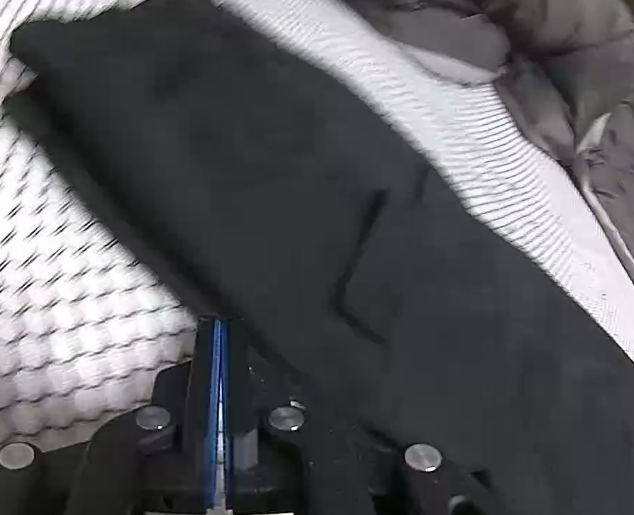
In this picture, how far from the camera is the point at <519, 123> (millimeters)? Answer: 632 mm
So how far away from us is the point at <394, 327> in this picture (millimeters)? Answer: 216 mm
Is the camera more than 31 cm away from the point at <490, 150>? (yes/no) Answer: yes
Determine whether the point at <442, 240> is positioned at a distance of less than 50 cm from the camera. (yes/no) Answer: yes
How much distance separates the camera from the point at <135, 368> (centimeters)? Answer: 12.8 cm
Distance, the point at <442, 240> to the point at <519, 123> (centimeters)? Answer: 48.0 cm
